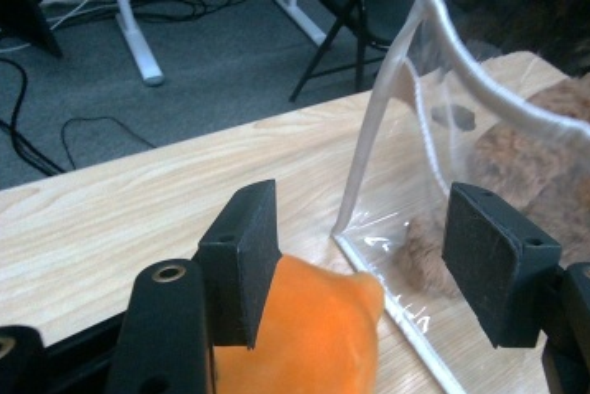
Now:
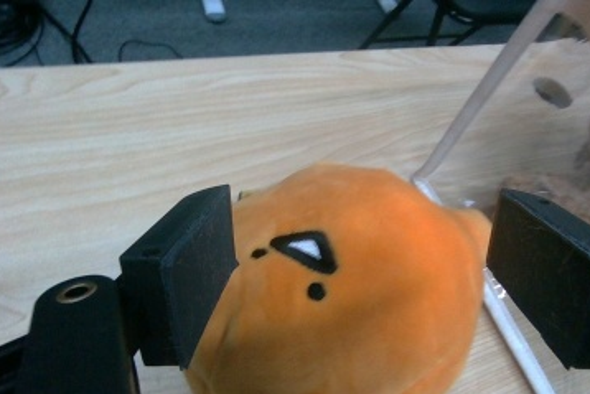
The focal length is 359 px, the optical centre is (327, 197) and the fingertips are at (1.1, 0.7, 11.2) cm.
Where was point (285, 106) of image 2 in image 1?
[206, 188]
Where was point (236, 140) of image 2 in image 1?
[161, 234]
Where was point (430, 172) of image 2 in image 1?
[346, 223]
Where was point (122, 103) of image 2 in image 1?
[46, 220]
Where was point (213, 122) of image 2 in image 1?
[137, 221]
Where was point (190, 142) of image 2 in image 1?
[116, 246]
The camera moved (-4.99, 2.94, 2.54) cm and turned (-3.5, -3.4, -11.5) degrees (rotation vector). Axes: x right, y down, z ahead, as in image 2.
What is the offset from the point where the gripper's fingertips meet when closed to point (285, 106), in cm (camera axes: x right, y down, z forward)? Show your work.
In image 1: (206, 188)
Lens distortion: small
Without the rotation = (206, 188) rotated by (3.5, 3.4, 11.5) degrees = (235, 145)
Parallax in x = 235 - 285 = -50 px
Pixels from centre = 235 - 327 = -92 px
Depth = (focal length * move right - pixels from centre * move ahead) / parallax = (359 * (-4.99) - (-92) * 2.54) / (-50) = (-1791.41 - (-233.68)) / (-50) = -1557.73 / (-50) = 31.2 cm
Right of the camera = (x - centre x) * depth / focal length = (285 - 327) * 31.2 / 359 = -3.7 cm
Down from the camera = (y - centre y) * depth / focal length = (106 - 197) * 31.2 / 359 = -7.9 cm
From the fingertips = (right, down, depth) - fingertips = (-3.7, -7.9, 31.2) - (1.1, 0.7, 11.2) = (-4.8, -8.6, 20.0) cm
Between the fingers? no
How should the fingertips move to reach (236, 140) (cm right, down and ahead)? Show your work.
In image 1: (161, 234)
Lens distortion: small
Without the rotation = (161, 234) rotated by (3.5, 3.4, 11.5) degrees = (185, 181)
Parallax in x = 185 - 236 = -51 px
Pixels from centre = 185 - 327 = -142 px
Depth = (focal length * move right - pixels from centre * move ahead) / parallax = (359 * (-4.99) - (-142) * 2.54) / (-51) = (-1791.41 - (-360.68)) / (-51) = -1430.73 / (-51) = 28.1 cm
Right of the camera = (x - centre x) * depth / focal length = (236 - 327) * 28.1 / 359 = -7.1 cm
Down from the camera = (y - centre y) * depth / focal length = (140 - 197) * 28.1 / 359 = -4.5 cm
From the fingertips = (right, down, depth) - fingertips = (-7.1, -4.5, 28.1) - (1.1, 0.7, 11.2) = (-8.2, -5.2, 16.9) cm
Between the fingers? no
